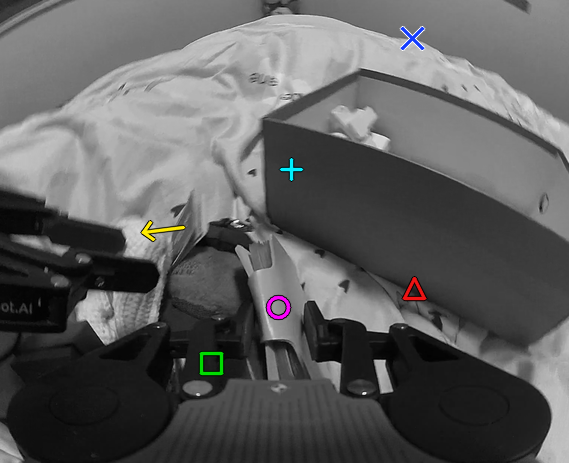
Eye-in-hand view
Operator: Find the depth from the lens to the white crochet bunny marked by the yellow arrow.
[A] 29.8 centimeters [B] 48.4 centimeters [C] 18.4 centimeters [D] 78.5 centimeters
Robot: C
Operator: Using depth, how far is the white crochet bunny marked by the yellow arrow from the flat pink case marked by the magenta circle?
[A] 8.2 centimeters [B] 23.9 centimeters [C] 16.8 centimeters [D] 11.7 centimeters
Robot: D
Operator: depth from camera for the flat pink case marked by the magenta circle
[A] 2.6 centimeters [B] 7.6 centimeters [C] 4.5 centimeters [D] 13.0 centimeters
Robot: D
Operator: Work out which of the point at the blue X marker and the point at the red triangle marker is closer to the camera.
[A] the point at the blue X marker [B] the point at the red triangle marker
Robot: B
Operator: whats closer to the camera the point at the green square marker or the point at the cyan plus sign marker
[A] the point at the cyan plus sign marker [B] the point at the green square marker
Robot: B
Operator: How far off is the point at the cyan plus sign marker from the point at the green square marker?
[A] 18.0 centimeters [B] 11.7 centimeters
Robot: A
